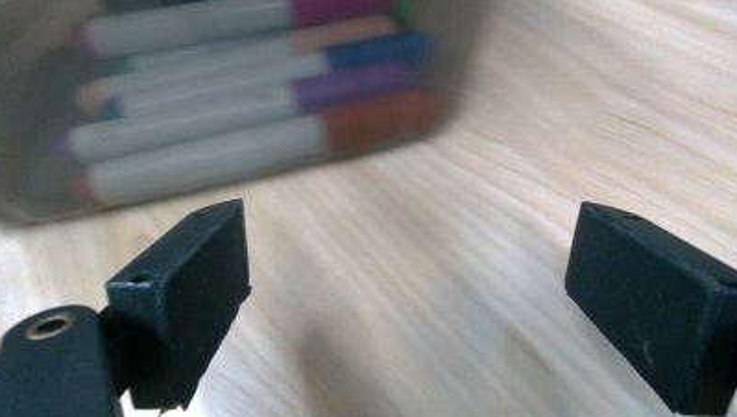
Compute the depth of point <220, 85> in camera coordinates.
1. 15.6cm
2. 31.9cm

1

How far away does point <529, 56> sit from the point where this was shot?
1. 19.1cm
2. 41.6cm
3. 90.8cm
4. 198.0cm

1

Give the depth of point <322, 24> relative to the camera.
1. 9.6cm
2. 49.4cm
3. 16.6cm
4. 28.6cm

3

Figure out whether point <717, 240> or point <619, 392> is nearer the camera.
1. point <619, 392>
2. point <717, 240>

1

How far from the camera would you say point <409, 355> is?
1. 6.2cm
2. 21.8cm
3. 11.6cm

3

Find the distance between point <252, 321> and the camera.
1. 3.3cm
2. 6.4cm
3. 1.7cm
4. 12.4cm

4

